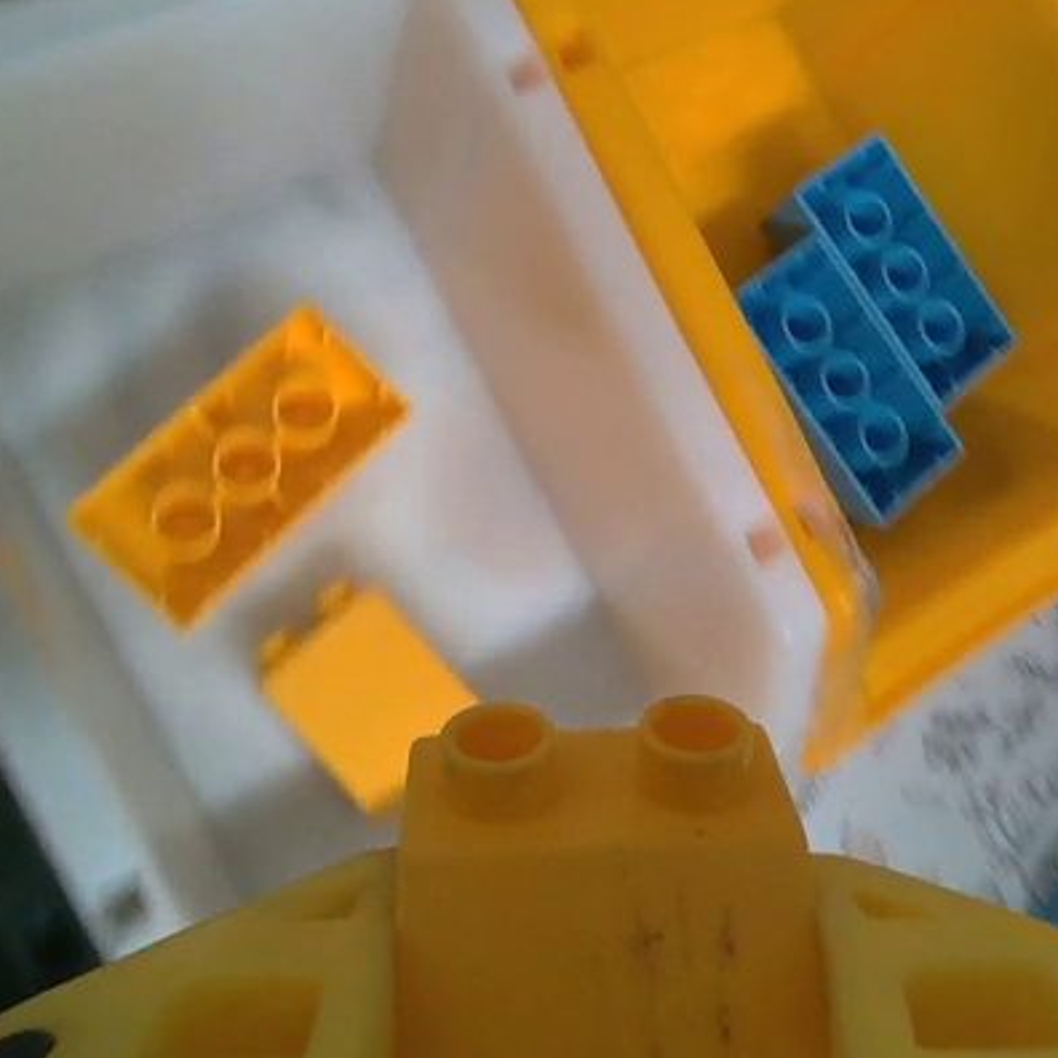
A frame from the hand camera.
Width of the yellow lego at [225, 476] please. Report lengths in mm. 31 millimetres
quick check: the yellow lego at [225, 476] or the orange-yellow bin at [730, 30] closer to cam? The yellow lego
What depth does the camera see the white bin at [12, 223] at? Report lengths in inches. 7.4 inches
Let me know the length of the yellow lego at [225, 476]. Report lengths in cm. 6.3 centimetres
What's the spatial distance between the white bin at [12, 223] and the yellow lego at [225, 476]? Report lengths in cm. 5.9 centimetres
